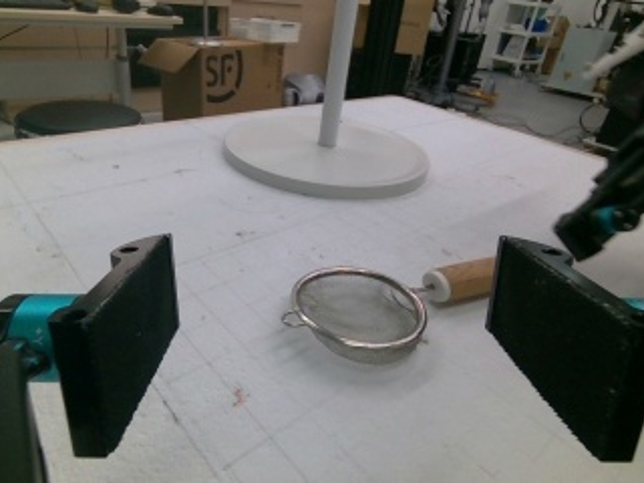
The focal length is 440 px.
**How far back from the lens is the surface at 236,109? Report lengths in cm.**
193 cm or so.

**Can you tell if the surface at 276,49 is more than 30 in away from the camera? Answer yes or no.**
Yes

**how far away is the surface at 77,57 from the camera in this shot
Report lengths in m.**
The surface at 77,57 sits about 1.97 m away.

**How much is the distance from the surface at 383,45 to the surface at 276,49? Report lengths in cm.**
I get 70 cm.

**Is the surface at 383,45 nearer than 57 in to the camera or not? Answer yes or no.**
No

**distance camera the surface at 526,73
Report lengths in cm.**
Around 479 cm.

